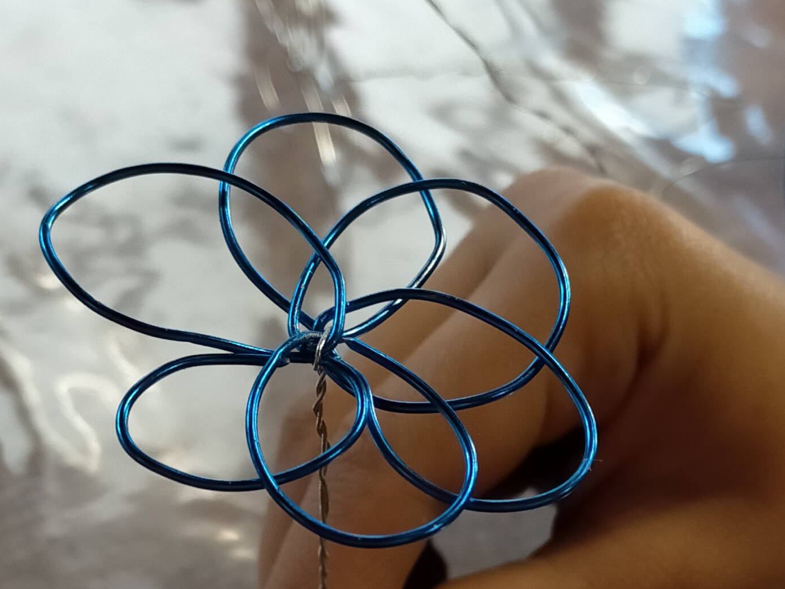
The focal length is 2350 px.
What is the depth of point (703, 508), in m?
0.312
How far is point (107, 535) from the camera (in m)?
0.349
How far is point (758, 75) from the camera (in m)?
0.490
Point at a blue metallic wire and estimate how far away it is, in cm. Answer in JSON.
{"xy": [336, 339], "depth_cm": 28.5}
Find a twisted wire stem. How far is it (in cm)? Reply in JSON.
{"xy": [325, 517], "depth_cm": 29.5}
